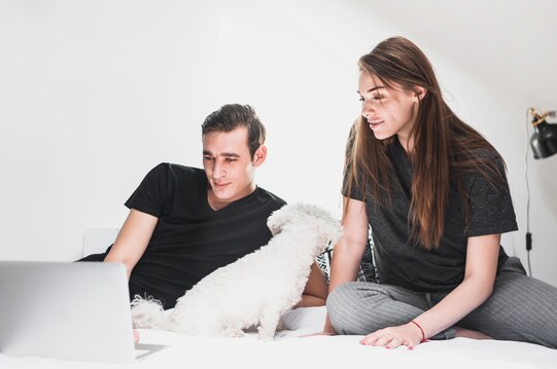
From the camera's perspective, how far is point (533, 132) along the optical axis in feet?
9.14

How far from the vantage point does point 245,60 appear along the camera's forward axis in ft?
8.78

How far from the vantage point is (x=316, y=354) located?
1245 mm

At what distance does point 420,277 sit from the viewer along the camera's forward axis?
68.6 inches

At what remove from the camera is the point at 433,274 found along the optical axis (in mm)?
1729

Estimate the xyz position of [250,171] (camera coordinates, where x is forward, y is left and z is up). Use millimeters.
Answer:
(1962, 83, 40)

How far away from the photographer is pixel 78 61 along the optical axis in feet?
8.52

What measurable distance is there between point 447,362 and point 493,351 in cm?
17

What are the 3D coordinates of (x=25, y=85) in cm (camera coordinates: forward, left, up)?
(255, 99, 38)

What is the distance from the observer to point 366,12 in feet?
9.02

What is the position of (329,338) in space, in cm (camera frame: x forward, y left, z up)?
(146, -11, -34)

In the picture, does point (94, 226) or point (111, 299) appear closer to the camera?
point (111, 299)

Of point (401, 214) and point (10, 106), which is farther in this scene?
point (10, 106)

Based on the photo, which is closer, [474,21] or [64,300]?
[64,300]

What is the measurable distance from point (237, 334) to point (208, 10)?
61.8 inches

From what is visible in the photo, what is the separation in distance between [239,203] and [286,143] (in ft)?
2.59

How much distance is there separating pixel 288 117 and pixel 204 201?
0.84 metres

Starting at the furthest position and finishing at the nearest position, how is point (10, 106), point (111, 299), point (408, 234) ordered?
point (10, 106) > point (408, 234) > point (111, 299)

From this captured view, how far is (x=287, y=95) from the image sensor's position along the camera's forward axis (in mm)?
2691

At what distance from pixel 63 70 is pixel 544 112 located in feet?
6.55

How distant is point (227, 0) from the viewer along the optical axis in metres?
2.68

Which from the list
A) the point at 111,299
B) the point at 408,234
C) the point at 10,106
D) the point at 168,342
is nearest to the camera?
the point at 111,299

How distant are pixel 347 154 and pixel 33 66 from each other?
1.38 meters
